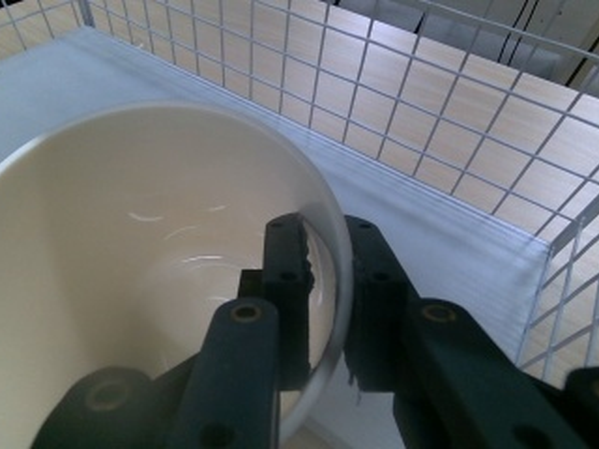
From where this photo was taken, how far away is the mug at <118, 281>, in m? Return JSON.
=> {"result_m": 0.17}
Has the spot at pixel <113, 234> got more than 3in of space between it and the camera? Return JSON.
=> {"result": true}
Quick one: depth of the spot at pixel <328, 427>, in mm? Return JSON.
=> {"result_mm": 163}
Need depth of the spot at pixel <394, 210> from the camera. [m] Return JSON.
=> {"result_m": 0.24}
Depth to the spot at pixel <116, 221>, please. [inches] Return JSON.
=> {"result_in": 6}
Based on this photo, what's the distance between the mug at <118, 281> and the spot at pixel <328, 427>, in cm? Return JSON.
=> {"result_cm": 10}
